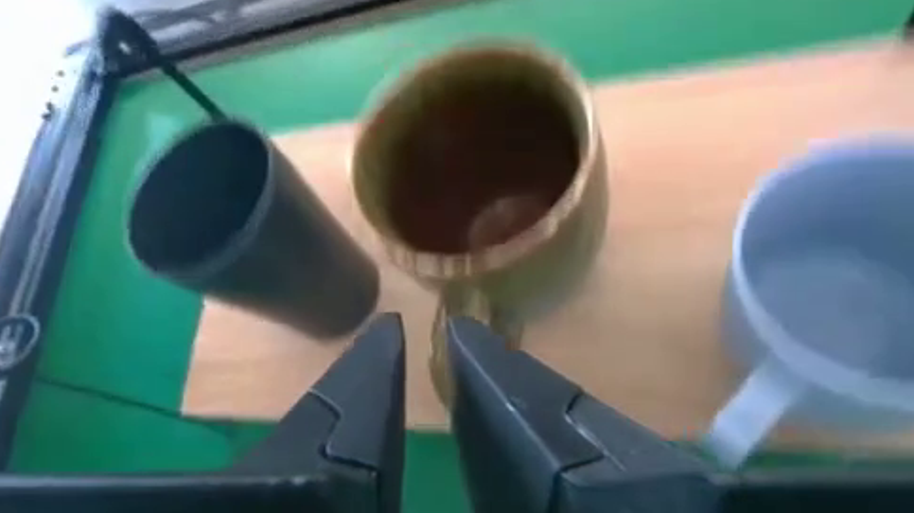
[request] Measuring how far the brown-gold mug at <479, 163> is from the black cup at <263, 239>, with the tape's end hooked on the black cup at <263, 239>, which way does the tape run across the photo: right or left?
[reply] right
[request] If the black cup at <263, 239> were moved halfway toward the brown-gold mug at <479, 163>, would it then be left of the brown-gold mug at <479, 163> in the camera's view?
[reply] yes
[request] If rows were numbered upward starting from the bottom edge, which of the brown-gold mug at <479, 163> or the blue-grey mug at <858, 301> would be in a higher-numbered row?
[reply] the brown-gold mug
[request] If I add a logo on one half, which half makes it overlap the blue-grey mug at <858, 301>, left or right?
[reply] right
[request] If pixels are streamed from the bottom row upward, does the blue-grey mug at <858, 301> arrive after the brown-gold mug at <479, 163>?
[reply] no
